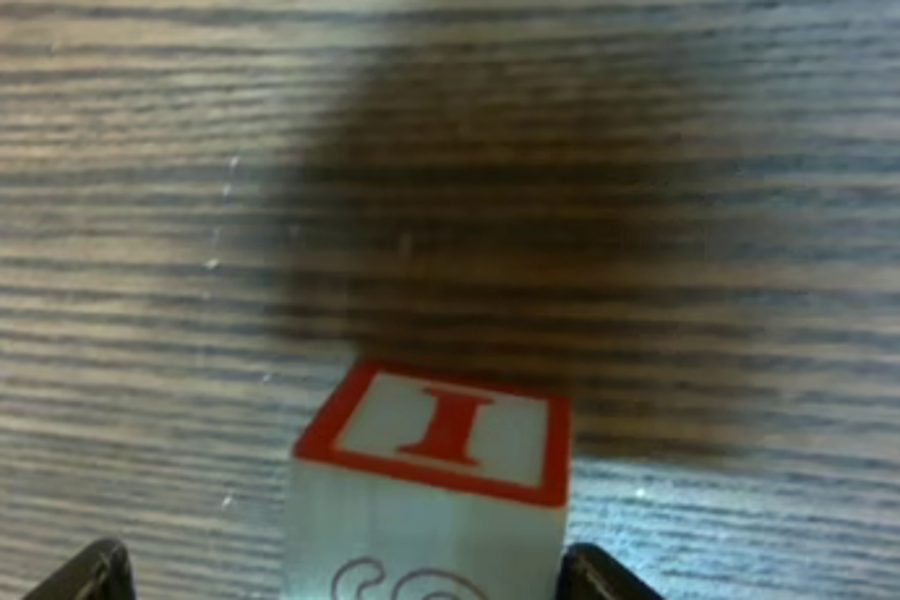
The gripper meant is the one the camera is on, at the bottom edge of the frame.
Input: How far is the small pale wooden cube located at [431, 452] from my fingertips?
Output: It's 1.9 cm.
